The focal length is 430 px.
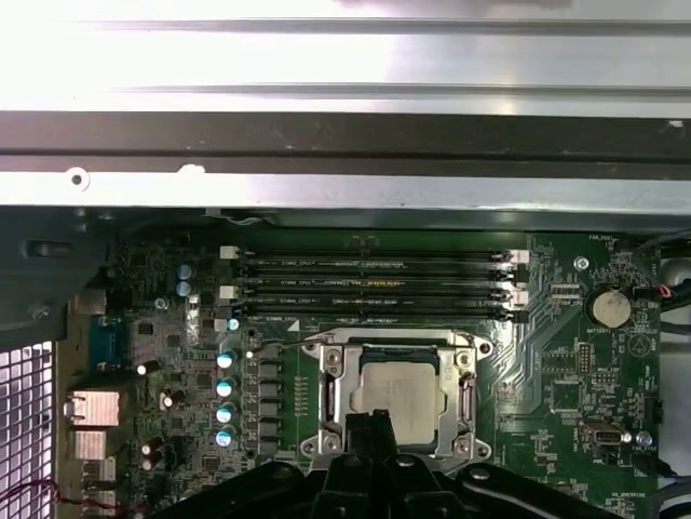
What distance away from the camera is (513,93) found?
0.843 feet

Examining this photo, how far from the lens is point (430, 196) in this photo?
0.083 metres

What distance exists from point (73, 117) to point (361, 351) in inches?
6.75

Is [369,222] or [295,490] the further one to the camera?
[369,222]

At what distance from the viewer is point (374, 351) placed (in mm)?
227

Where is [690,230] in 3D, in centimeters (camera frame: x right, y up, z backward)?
(16.6, 1.6, -20.3)

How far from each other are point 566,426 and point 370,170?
0.708 ft

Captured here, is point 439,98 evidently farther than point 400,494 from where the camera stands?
Yes

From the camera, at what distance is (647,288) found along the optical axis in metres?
0.227

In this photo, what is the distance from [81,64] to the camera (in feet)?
0.846

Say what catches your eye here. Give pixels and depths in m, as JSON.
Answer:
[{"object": "green circuit board", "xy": [561, 368], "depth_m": 0.231}, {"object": "cpu cover", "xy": [343, 389], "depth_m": 0.224}]

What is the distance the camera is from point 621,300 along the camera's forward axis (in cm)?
22.5

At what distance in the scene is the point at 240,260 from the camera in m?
0.222

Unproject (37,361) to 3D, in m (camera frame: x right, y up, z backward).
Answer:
(-0.135, -0.043, -0.187)

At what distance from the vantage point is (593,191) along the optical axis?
82 mm

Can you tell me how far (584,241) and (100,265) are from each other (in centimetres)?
24.2

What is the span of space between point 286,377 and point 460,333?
0.096 meters

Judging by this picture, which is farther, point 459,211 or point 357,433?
point 357,433
